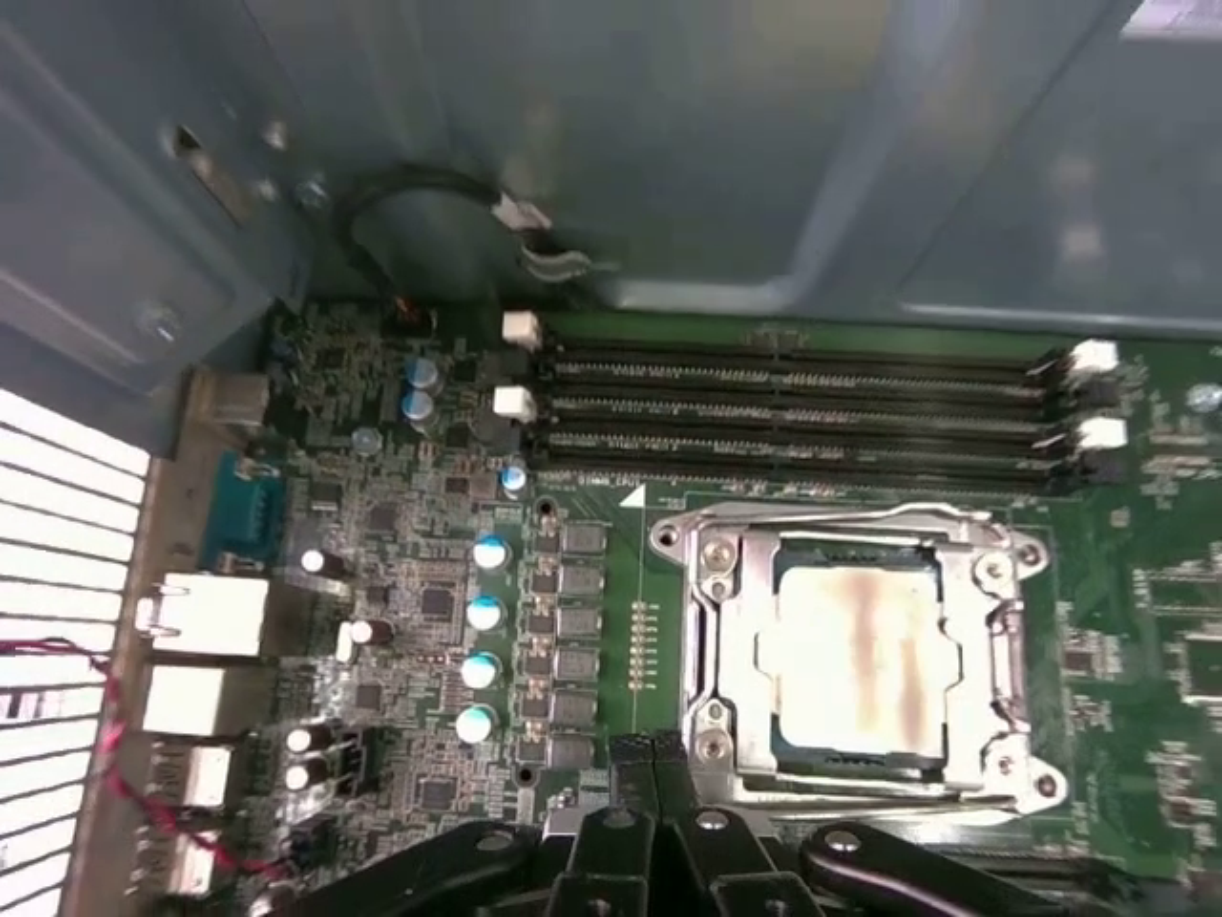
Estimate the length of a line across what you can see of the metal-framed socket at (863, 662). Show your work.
True size ≈ 8.3 cm
Endpoints: (684, 662), (1022, 662)
Size in the image = 1022 - 684 = 338 px
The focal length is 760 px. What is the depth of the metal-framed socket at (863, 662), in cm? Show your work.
Distance from the camera = focal length * true size / size in the image = 760 * 8.3 / 338 = 18.7 cm
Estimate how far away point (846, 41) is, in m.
0.121
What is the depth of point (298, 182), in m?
0.158
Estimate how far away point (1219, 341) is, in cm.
20.9
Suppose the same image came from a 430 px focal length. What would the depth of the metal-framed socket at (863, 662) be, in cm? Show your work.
Distance from the camera = focal length * true size / size in the image = 430 * 8.3 / 338 = 10.6 cm
